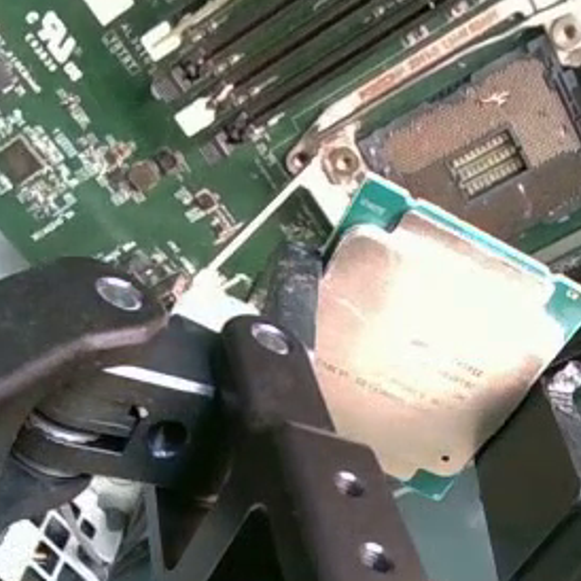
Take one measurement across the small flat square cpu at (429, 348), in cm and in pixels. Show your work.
True size ≈ 4.1 cm
Endpoints: (319, 287), (521, 399)
Size in pixels = √((521 − 319)² + (399 − 287)²) = 231 px
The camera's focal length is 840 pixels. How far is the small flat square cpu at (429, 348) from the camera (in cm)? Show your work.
Depth = focal length × true size ÷ size in pixels = 840 × 4.1 ÷ 231 = 14.9 cm
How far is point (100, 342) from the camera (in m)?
0.092
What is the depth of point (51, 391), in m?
0.089
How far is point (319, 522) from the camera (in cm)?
7.6
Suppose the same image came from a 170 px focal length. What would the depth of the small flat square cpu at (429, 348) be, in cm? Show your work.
Depth = focal length × true size ÷ size in pixels = 170 × 4.1 ÷ 231 = 3.0 cm
